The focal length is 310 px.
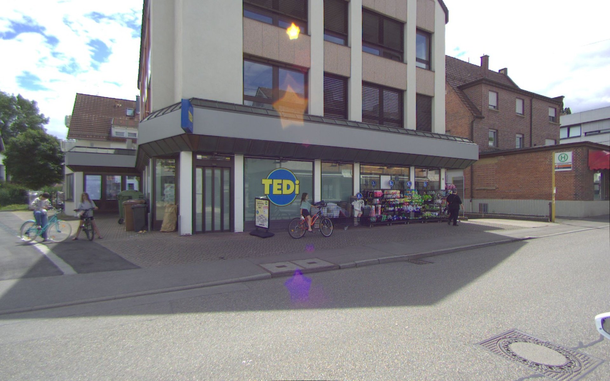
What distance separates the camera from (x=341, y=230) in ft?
36.4

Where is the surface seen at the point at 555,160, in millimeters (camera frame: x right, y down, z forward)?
(12764, -1594, 16058)

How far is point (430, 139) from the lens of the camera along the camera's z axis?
13788 mm

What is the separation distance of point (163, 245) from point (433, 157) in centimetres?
1161

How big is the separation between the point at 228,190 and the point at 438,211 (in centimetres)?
1019

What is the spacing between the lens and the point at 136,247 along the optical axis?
25.7ft

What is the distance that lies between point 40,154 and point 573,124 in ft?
235

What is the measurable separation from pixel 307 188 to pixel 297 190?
0.42 m

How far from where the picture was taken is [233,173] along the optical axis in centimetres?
1046

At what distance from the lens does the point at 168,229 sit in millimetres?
10552

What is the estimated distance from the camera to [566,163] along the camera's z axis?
18557 millimetres

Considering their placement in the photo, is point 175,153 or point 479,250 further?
point 175,153

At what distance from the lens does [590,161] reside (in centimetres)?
1817

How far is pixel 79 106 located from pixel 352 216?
120 ft

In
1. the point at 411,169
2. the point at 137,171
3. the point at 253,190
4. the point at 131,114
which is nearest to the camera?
the point at 253,190

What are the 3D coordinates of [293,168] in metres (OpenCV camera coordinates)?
(-0.54, -0.88, 11.65)

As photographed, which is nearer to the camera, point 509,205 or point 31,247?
point 31,247

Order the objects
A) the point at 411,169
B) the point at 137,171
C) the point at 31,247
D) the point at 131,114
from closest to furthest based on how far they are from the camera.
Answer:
1. the point at 31,247
2. the point at 411,169
3. the point at 137,171
4. the point at 131,114

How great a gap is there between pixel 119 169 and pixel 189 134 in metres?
13.2

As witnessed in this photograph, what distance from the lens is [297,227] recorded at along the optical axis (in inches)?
395

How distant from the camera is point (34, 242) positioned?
318 inches

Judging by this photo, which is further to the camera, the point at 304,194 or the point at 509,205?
the point at 509,205

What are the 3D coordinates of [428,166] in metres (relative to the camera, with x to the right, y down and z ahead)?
(5.95, -1.25, 15.39)
